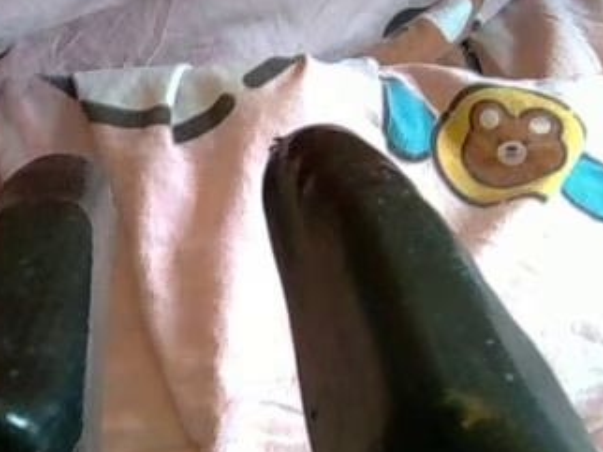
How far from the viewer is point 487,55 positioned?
0.49m

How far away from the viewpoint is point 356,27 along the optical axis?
18.12 inches

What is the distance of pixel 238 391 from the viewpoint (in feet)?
0.91

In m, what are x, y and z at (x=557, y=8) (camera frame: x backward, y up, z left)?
(-0.527, 0.140, -0.162)

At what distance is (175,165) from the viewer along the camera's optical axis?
0.31m

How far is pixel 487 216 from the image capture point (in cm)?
35.7

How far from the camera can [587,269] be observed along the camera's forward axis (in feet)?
1.17

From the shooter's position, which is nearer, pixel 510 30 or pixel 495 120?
pixel 495 120

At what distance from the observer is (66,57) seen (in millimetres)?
376

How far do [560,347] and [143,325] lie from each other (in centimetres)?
17.9

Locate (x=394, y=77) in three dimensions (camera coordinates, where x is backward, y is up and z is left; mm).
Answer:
(-395, 74, -45)

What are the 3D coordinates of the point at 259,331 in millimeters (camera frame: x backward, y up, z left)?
(-291, -41, 17)

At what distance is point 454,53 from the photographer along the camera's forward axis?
484mm

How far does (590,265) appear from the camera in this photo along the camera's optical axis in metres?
0.36

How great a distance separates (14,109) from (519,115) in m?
0.24

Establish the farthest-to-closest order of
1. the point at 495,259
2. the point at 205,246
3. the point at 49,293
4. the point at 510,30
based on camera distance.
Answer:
the point at 510,30 > the point at 495,259 > the point at 205,246 > the point at 49,293

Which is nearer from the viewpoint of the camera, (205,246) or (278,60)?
(205,246)

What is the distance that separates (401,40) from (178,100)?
0.20m

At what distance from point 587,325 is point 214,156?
0.584 feet

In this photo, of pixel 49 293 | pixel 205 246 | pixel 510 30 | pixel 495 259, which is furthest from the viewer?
pixel 510 30

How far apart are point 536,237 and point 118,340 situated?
0.19 metres

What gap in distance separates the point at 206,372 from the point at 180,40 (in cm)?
18.8
